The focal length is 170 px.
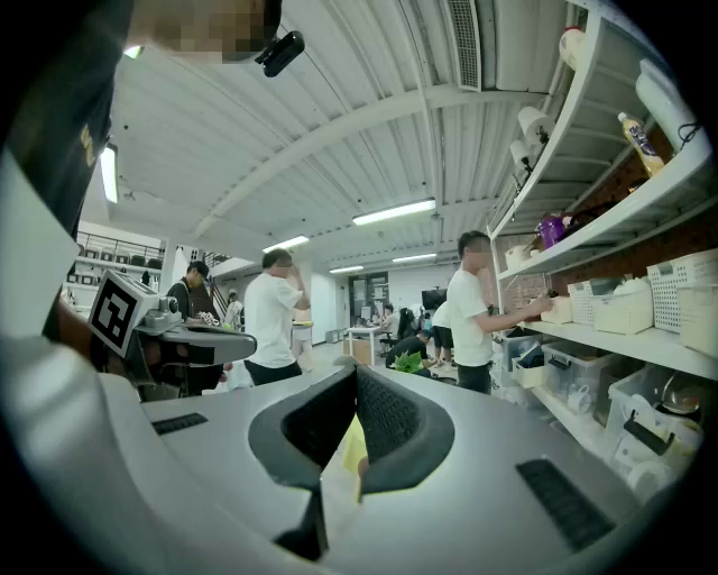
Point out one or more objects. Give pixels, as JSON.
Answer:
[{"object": "yellow cloth", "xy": [350, 444]}]

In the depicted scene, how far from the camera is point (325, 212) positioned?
9.486 ft

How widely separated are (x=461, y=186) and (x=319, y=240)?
3.15 meters

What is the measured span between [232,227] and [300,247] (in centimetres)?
174.3

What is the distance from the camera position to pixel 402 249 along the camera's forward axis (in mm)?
4957

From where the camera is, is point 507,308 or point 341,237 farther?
point 341,237

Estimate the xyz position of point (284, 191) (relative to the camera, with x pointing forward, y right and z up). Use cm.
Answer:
(219.8, -111.1, 134.0)

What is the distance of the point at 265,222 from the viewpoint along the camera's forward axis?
2.97m

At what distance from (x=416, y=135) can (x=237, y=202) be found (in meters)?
2.53

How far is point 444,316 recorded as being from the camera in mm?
2729

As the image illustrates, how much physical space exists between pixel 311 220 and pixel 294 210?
1.478ft

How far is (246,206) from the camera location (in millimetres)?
2351

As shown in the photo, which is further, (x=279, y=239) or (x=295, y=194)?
(x=279, y=239)

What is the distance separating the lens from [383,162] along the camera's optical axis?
181.7 centimetres

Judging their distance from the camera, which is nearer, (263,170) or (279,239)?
(263,170)

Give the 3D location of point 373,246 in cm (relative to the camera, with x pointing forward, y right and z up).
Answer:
(472.8, 37.4, 102.1)

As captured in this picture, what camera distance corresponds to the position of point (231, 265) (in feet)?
17.34

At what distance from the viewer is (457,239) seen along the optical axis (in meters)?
4.35
